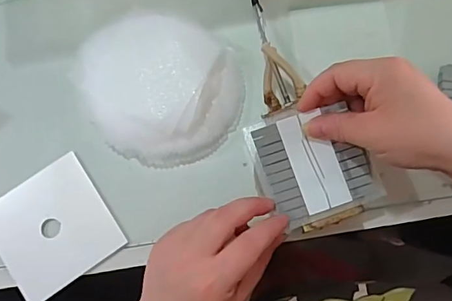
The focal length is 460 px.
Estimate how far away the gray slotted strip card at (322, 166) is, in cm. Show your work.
Endpoints: (286, 108), (327, 217)
True size ≈ 9.3 cm
Size in pixels = √((327 - 286)² + (217 - 108)²) = 116 px
Depth = focal length × true size / size in pixels = 460 × 9.3 / 116 = 36.9 cm
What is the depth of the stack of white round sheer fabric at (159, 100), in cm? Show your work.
Endpoints: (77, 86), (245, 86)
True size ≈ 14.8 cm
Size in pixels = 245 - 77 = 168 px
Depth = focal length × true size / size in pixels = 460 × 14.8 / 168 = 40.5 cm
